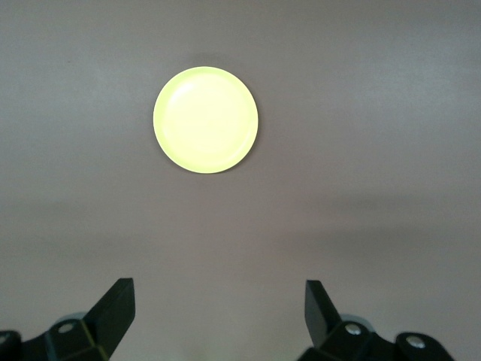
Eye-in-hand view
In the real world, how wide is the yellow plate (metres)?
0.183
